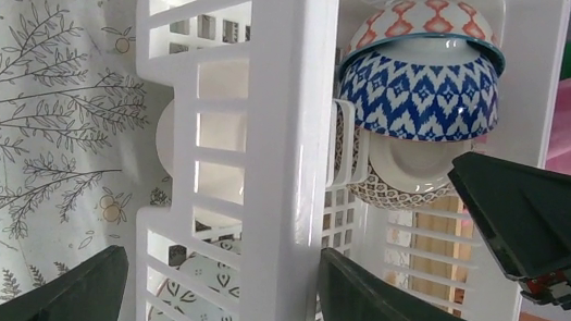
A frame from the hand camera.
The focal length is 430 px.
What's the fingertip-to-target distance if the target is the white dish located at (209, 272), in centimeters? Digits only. 8.8
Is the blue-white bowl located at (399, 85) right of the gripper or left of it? right
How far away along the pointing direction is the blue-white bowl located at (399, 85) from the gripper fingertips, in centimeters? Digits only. 15.9
